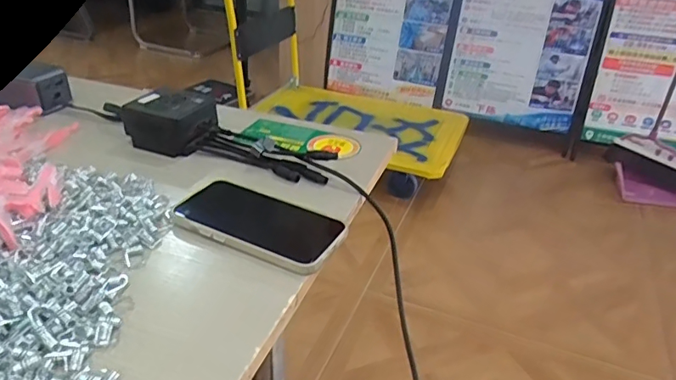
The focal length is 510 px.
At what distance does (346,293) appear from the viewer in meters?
1.48

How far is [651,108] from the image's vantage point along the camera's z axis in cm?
196.6

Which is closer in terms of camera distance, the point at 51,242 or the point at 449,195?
the point at 51,242

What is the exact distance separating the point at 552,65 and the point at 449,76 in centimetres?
43.0

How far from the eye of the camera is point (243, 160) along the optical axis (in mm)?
547

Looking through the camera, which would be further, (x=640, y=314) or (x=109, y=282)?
(x=640, y=314)

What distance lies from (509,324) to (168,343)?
1.15m

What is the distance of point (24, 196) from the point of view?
16.42 inches

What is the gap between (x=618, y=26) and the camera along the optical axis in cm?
201.8

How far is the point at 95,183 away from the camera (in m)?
0.49

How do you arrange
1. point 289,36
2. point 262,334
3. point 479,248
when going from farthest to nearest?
point 289,36 → point 479,248 → point 262,334

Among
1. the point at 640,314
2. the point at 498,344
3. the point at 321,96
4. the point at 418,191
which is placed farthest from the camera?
the point at 321,96

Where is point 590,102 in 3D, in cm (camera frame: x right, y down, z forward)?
(101.4, -35.3, 205.0)

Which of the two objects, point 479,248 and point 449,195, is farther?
point 449,195

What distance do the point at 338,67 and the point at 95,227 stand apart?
7.232ft

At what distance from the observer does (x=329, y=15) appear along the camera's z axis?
2.54m

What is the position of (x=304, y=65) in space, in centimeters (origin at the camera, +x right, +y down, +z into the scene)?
(-16.7, -61.8, 253.8)

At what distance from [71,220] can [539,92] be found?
207.7 cm

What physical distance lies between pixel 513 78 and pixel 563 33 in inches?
10.47

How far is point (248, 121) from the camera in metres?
0.64

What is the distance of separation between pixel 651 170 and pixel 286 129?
1780mm

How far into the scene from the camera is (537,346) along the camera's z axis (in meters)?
1.25

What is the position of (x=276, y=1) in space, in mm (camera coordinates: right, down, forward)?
(-287, -881, 2381)
